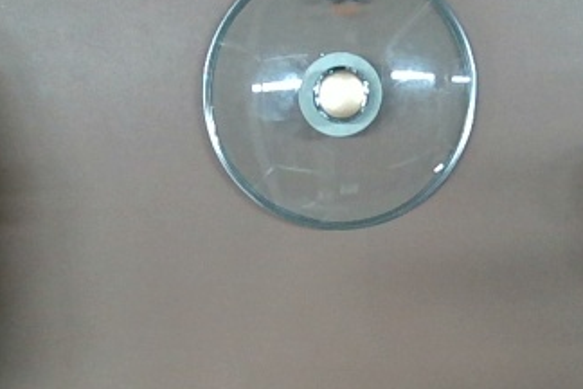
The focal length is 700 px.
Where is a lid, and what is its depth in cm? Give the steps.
Location: (339, 69)
Endpoints: (204, 91), (475, 91)
Apparent size = 475 - 204 = 271 px
Physical size ≈ 24.2 cm
Depth = focal length * physical size / apparent size = 700 * 24.2 / 271 = 62.5 cm
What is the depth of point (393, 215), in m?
0.64
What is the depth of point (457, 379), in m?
0.67
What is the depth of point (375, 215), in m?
0.64
